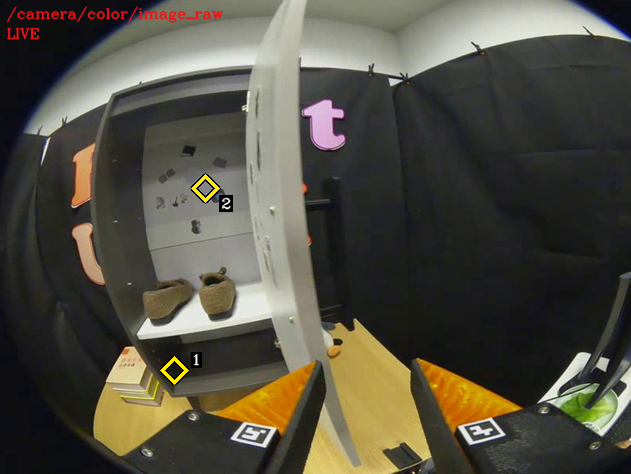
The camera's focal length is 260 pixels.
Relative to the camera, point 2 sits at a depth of 723 mm.
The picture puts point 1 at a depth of 597 mm.
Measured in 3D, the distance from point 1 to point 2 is 627 mm.
